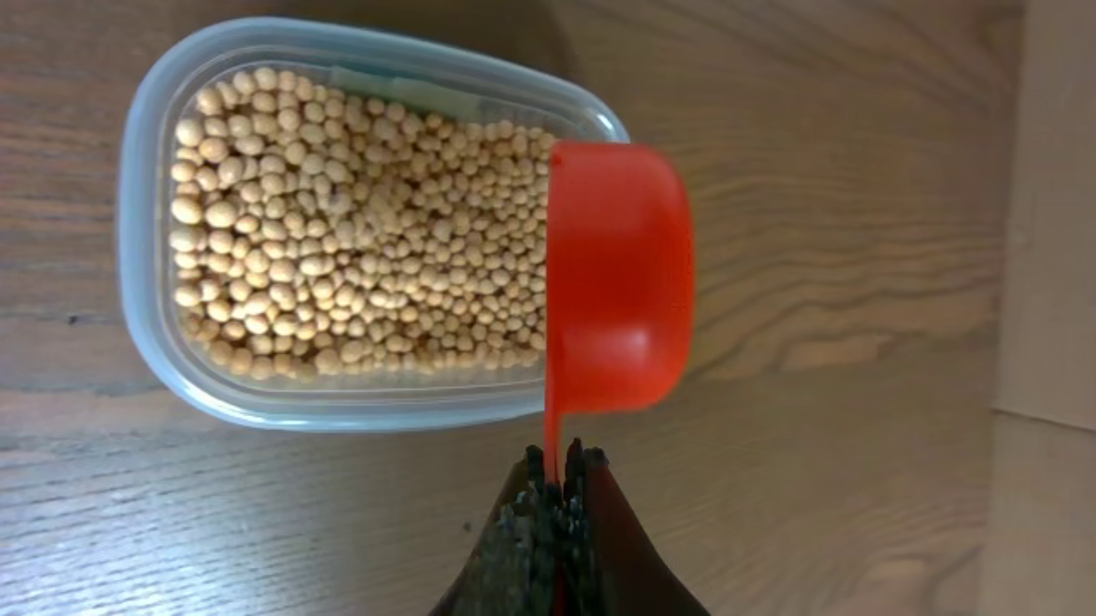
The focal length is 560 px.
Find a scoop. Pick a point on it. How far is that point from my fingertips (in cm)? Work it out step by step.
Where the fingertips would meet: pixel (541, 508), depth ≈ 9.5 cm
Scoop: pixel (619, 199), depth ≈ 9.9 cm
Forward = object depth − fingertip depth = 9.9 − 9.5 = 0.4 cm
Right of the fingertips ≈ 1.4 cm
Down from the fingertips ≈ -5.4 cm
Straight-line distance = √(forward² + right² + down²) = √(0.4² + 1.4² + (-5.4)²) = 5.6 cm
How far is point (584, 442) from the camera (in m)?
0.293
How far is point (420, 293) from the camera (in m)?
0.199
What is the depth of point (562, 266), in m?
0.095
